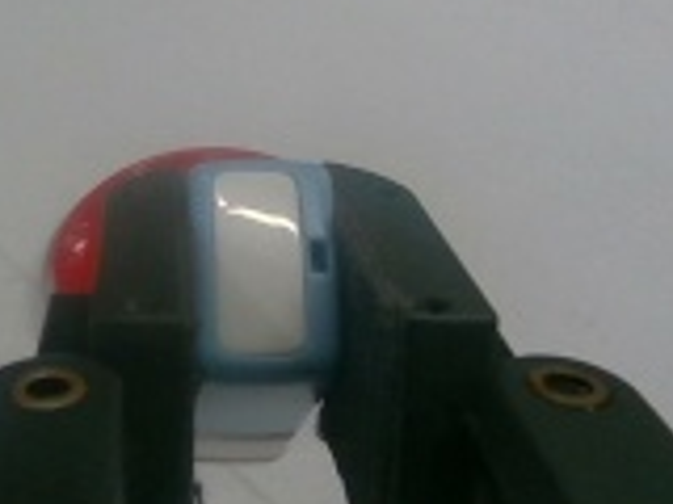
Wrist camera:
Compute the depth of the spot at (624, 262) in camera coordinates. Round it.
It's roughly 24 cm from the lens.

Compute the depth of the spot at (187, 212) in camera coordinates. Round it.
It's roughly 9 cm from the lens.

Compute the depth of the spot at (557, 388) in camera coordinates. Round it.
It's roughly 8 cm from the lens.

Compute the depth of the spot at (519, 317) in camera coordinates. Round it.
It's roughly 23 cm from the lens.

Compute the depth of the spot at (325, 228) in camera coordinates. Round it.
It's roughly 9 cm from the lens.

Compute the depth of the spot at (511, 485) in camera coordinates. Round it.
It's roughly 7 cm from the lens.

